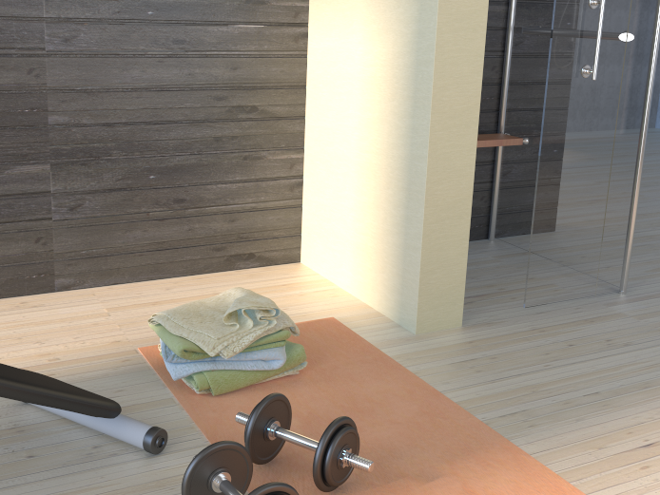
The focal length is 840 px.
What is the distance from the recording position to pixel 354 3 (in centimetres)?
305

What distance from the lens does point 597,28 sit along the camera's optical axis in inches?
116

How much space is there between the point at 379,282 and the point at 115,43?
130 centimetres

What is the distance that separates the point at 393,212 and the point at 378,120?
0.33 meters

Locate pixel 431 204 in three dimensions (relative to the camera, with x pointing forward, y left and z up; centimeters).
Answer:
(281, -34, 14)

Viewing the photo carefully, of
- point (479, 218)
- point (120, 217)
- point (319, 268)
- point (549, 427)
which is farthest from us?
point (479, 218)

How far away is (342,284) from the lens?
3.35 meters

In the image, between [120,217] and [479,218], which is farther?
[479,218]

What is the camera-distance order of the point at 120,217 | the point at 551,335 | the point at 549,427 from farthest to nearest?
the point at 120,217 > the point at 551,335 > the point at 549,427

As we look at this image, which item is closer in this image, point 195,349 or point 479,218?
point 195,349

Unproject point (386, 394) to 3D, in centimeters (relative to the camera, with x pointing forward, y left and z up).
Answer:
(247, -16, -43)

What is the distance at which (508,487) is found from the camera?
6.67 feet

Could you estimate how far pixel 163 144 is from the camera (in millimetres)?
3222

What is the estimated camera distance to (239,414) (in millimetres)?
2098

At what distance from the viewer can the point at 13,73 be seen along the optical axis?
289 centimetres

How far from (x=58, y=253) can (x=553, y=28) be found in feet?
6.45

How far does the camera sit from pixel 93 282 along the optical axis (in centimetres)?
324

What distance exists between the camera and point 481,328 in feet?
9.89

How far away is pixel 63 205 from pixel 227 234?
0.68 m

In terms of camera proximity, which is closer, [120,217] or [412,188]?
[412,188]

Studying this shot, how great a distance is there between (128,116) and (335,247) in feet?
3.12

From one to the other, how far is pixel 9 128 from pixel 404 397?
5.46ft

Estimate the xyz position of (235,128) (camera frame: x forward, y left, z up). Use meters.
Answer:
(3.35, 0.38, 0.48)
